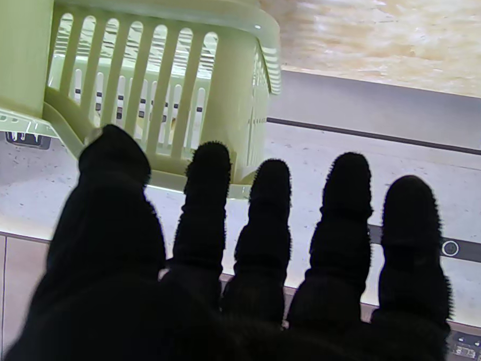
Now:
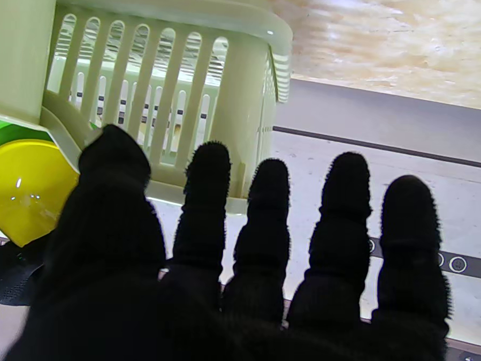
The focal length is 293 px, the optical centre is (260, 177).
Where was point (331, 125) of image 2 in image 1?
[325, 115]
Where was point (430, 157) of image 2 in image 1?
[423, 145]
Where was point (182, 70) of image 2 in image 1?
[175, 65]
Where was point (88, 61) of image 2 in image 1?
[86, 58]
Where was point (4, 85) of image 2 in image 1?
[8, 83]
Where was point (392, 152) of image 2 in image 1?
[386, 140]
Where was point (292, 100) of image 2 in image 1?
[286, 92]
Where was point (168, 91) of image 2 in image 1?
[162, 86]
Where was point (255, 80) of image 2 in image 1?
[245, 72]
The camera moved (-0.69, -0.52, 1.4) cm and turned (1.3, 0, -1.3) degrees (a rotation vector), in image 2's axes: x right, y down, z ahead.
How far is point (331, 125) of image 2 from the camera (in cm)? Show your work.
In image 1: (325, 115)
Lens distortion: small
Without the rotation = (325, 115) rotated by (-1.3, 0, 1.3) degrees = (326, 123)
Shift in x = 326 - 331 = -5 px, too small to triangulate
Depth by eye ≈ 54.9 cm
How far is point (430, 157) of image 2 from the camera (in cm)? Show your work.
In image 1: (423, 145)
Lens distortion: small
Without the rotation = (423, 145) rotated by (-1.3, 0, 1.3) degrees = (423, 155)
Shift in x = 423 - 430 = -7 px, too small to triangulate
Depth by eye ≈ 53.4 cm
